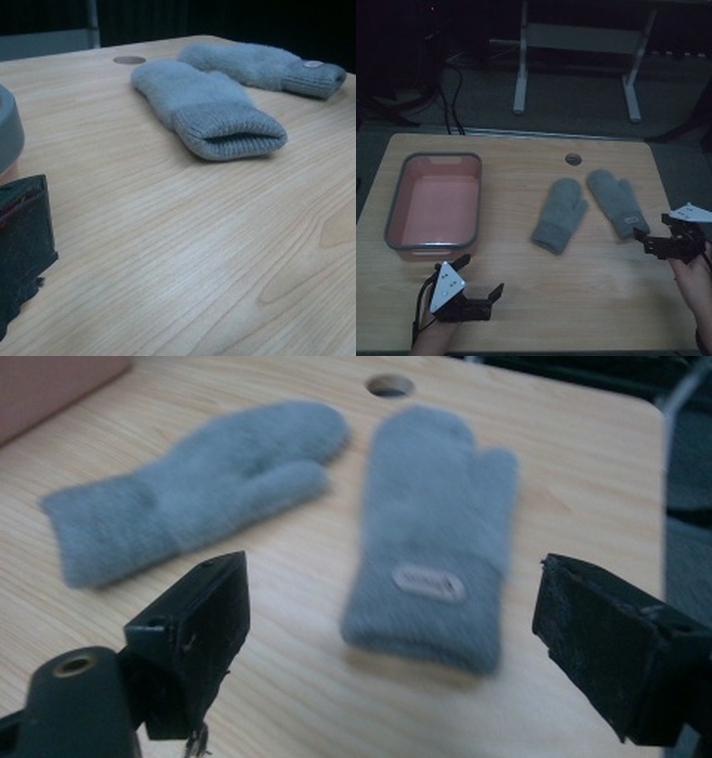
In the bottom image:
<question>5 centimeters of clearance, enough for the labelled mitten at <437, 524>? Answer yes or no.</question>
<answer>No</answer>
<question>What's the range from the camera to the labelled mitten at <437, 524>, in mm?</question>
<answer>220 millimeters</answer>
